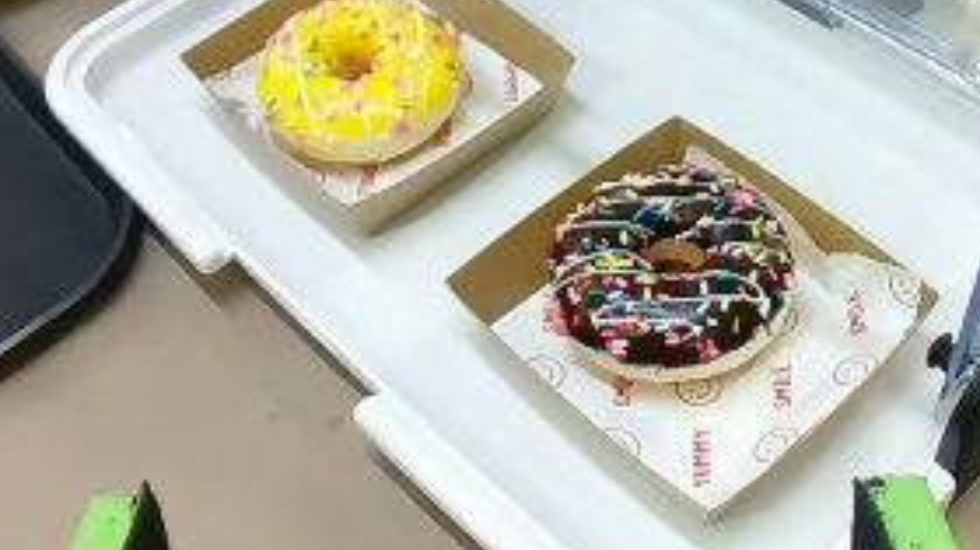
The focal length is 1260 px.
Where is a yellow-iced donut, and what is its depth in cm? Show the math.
Position in the image: (358, 85)
Edges: (257, 80), (467, 80)
Span in the image = 467 - 257 = 210 px
Actual span ≈ 9.7 cm
Depth = focal length × actual span / span in the image = 1260 × 9.7 / 210 = 58.2 cm
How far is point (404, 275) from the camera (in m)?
0.52
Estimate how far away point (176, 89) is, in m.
0.60
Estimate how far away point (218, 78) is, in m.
0.60
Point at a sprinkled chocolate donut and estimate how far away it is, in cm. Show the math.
Position in the image: (670, 264)
Edges: (551, 271), (792, 271)
Span in the image = 792 - 551 = 241 px
Actual span ≈ 9.1 cm
Depth = focal length × actual span / span in the image = 1260 × 9.1 / 241 = 47.6 cm
